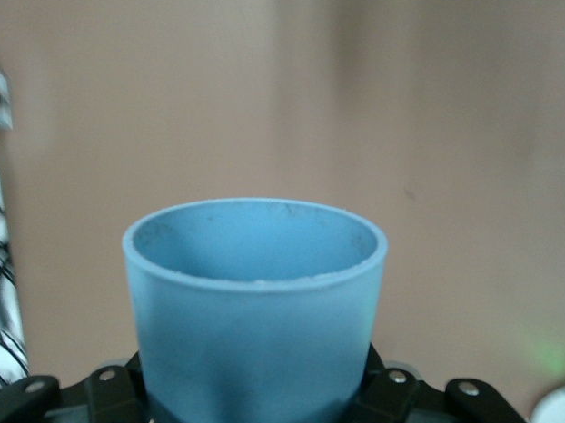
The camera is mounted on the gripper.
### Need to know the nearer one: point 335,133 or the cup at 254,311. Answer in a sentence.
Comparing how far point 335,133 and the cup at 254,311 are from the camera, the nearer is the cup at 254,311.

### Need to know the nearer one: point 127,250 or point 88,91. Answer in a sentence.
Comparing how far point 127,250 and point 88,91 are from the camera, the nearer is point 127,250.

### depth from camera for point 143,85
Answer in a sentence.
Seen from the camera, point 143,85 lies at a depth of 53.3 centimetres.

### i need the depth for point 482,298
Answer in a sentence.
From the viewpoint of this photo, point 482,298 is 56.8 centimetres away.

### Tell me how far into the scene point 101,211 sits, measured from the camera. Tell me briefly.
The z-distance from the camera to point 101,211 is 58.3 centimetres.

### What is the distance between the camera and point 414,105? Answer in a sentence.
From where the picture was taken, point 414,105 is about 51.1 centimetres away.

